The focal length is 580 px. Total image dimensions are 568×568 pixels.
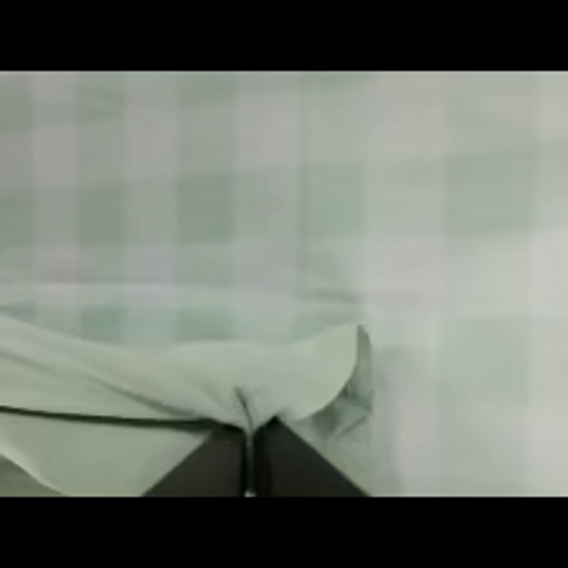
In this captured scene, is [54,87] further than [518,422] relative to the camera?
Yes

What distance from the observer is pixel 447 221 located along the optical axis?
303 millimetres

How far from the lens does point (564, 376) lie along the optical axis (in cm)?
28.3

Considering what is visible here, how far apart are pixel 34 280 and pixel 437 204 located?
280 mm

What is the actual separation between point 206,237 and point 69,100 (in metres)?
0.14

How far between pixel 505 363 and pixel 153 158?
0.24 metres

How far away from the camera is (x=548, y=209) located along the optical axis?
285 millimetres

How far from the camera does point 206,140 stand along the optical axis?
0.36 m

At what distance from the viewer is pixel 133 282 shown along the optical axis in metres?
0.38

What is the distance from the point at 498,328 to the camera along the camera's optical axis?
29.5cm

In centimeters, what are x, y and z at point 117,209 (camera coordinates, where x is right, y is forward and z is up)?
(-8.6, 38.6, 7.1)

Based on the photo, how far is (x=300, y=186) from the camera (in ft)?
1.10

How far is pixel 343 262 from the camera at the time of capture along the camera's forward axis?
1.069 feet

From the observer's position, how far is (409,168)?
12.22 inches

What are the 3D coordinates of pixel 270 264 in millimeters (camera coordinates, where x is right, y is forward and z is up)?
(14, 344, 30)

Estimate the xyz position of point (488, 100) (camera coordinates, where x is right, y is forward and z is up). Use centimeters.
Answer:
(12.2, 29.6, 10.9)

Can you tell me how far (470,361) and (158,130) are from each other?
233 mm

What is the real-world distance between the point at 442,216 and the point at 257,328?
0.12 m
